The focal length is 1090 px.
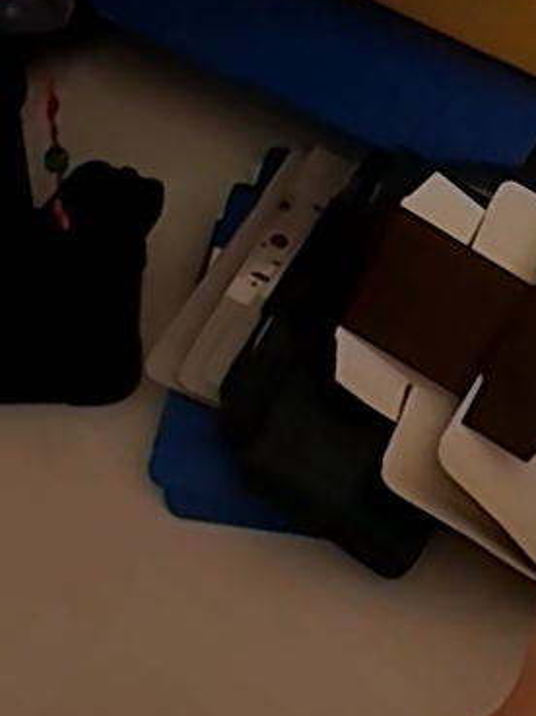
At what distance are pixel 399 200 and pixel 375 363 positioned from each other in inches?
3.65

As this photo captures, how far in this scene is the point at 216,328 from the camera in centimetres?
52.4

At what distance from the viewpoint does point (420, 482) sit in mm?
464

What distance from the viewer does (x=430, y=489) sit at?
46.4 cm

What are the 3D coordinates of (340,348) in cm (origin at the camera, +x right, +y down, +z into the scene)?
(3.2, -0.5, 47.6)

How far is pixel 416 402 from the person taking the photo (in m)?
0.486

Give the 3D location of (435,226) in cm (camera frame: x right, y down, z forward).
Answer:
(8.2, -6.5, 52.7)

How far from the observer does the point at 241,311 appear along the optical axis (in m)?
0.531

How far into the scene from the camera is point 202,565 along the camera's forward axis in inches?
20.14

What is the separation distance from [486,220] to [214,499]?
0.199m

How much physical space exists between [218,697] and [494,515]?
0.517ft

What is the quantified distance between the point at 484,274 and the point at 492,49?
0.149 metres

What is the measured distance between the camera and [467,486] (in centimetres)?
45.9

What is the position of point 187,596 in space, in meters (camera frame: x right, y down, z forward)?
(-0.036, 0.108, 0.512)

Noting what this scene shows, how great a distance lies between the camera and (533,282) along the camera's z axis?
1.758ft

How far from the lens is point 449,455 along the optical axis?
46.2 centimetres

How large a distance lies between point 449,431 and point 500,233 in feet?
0.416

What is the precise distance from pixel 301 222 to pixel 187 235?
115mm
